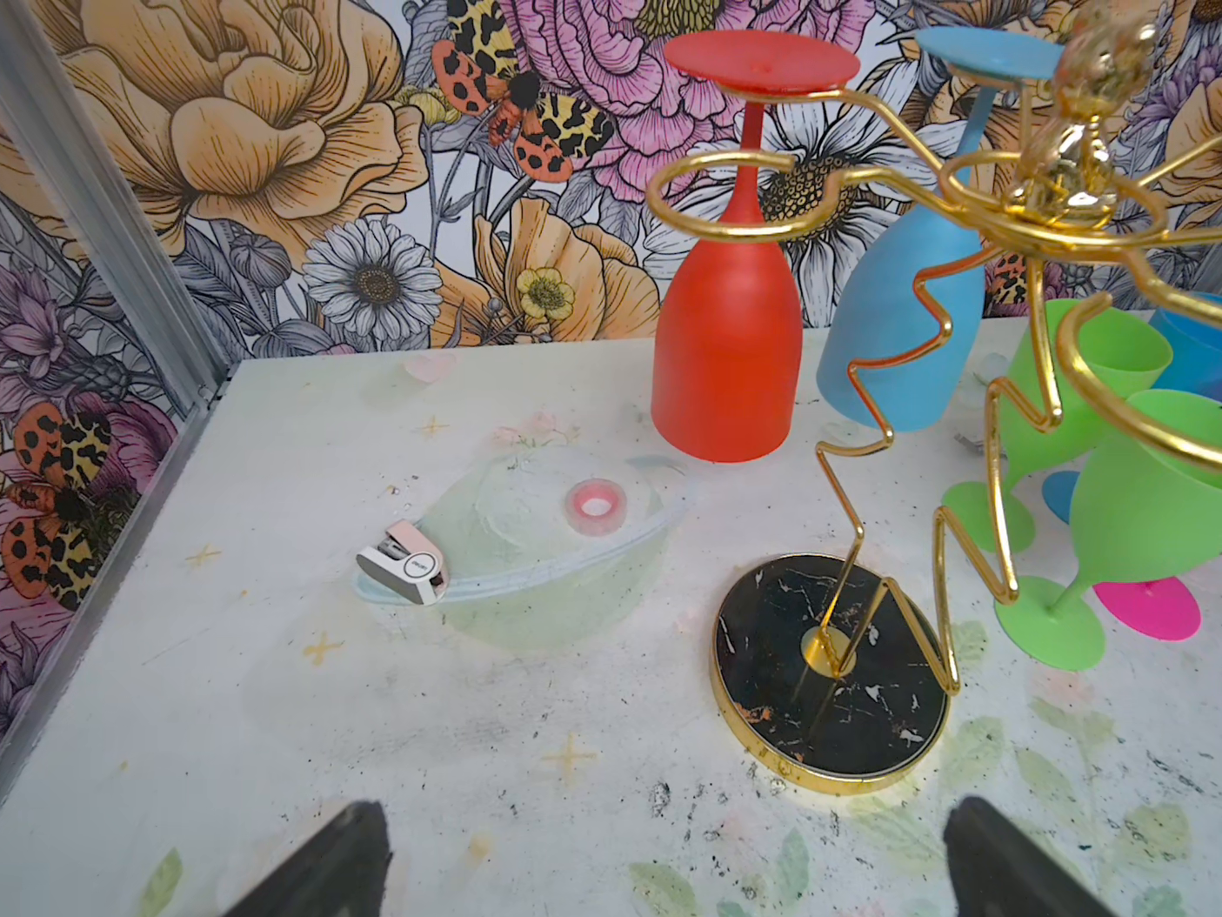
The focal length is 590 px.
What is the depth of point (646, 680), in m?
0.39
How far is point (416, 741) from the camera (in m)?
0.36
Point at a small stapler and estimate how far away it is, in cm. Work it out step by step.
Pixel: (403, 563)
Opposite edges: (381, 541), (439, 598)
Span in the image = √((439 − 381)² + (598 − 541)²) = 81 px
Actual span ≈ 6.1 cm
Depth = focal length × actual span ÷ span in the image = 590 × 6.1 ÷ 81 = 44.4 cm
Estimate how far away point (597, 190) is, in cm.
56.9
